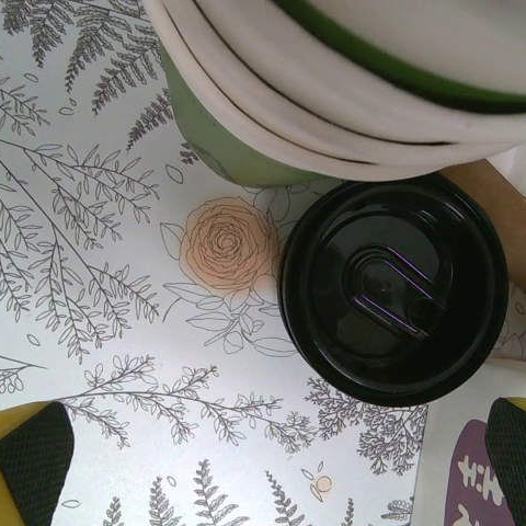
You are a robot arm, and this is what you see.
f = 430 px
Query: Looking down the gripper's axis, how far ahead of the tips is the black lid at (393, 276) (centimetres)? Just the number.
Result: 8.9
Query: Which direction, left or right, aligns the end effector with the black lid at (393, 276)?
Result: right
